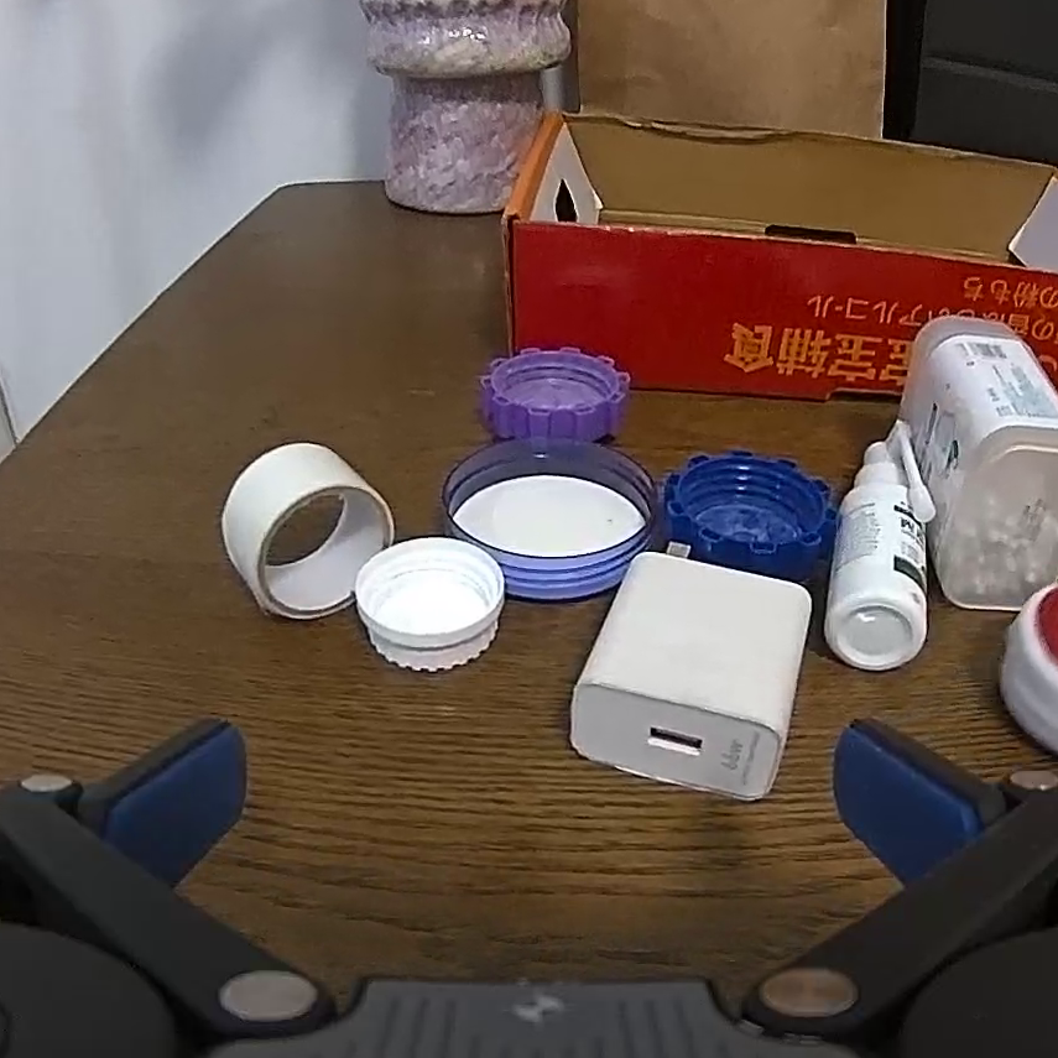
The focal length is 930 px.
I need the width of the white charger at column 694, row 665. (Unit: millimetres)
48 millimetres, roughly.
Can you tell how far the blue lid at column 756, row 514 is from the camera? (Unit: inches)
It's 11 inches away.
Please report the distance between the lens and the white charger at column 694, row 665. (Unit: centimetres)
Its depth is about 21 centimetres.
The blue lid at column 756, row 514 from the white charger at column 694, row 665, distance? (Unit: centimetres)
9 centimetres
